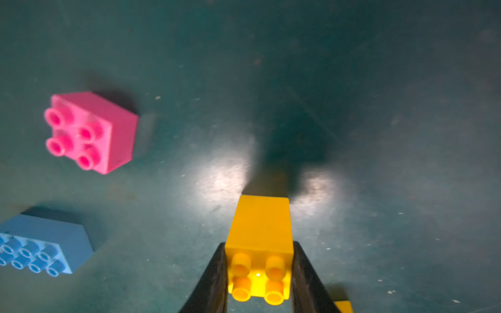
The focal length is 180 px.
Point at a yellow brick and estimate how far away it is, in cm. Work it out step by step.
Position in the image: (260, 247)
Endpoints: (225, 247), (293, 252)
Size in the image = sqrt((293 - 225)**2 + (252 - 247)**2) = 68 px
Real size ~ 3.1 cm
Distance = focal length * real size / size in the image = 180 * 3.1 / 68 = 8.2 cm
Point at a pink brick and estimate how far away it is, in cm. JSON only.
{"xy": [93, 126], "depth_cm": 9.0}
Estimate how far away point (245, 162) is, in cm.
11.0
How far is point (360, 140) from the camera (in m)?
0.095
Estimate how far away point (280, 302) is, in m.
0.081
